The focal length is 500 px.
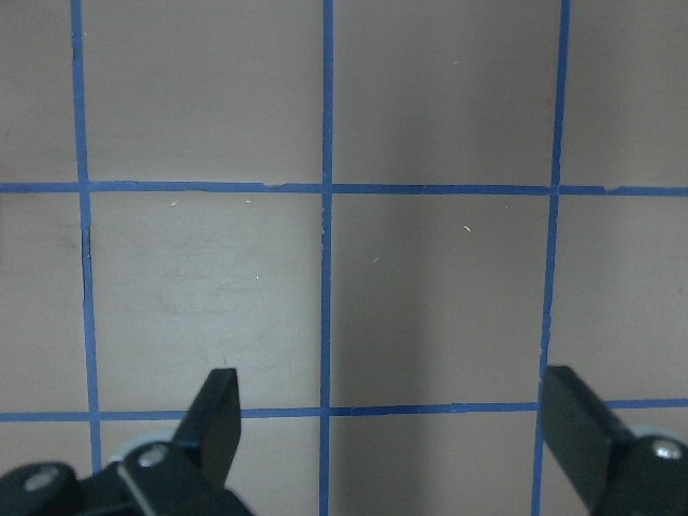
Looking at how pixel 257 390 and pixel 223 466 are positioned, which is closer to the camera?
pixel 223 466

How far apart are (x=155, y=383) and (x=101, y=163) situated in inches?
8.96

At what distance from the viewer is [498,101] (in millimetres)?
511

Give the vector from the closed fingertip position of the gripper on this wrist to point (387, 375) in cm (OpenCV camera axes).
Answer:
(2.6, 8.9, 37.8)

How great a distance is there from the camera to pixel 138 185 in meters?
0.496

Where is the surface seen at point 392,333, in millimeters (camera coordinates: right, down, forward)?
(43, 82, 532)

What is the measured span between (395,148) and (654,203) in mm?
286

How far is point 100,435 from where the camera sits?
20.56 inches

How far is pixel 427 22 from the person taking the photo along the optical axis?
0.497 meters

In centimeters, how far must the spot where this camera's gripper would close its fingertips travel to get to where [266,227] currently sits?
37.0

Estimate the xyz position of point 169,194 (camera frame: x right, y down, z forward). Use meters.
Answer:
(-0.182, -0.062, 0.499)

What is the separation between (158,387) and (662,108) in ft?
1.974

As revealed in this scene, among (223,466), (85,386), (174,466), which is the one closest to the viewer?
(174,466)

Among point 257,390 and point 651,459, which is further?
point 257,390

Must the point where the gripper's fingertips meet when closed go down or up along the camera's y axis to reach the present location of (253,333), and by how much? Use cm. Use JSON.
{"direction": "down", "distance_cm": 4.2}

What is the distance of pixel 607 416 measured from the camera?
114mm

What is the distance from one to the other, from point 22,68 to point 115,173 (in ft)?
0.422

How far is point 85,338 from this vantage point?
1.671 ft

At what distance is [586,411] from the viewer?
117mm

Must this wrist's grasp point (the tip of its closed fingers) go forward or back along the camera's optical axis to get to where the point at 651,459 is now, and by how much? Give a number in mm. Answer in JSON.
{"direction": "back", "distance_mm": 62}

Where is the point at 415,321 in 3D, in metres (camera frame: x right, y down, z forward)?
(0.067, 0.070, 0.533)

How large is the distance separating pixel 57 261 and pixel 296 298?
239mm

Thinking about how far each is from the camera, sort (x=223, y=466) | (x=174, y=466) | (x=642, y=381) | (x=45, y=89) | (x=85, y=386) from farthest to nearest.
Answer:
(x=642, y=381), (x=85, y=386), (x=45, y=89), (x=223, y=466), (x=174, y=466)

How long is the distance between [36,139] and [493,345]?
0.507 meters

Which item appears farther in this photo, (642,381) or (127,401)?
(642,381)

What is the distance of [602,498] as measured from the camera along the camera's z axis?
81 millimetres

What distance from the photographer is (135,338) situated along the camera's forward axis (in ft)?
1.683
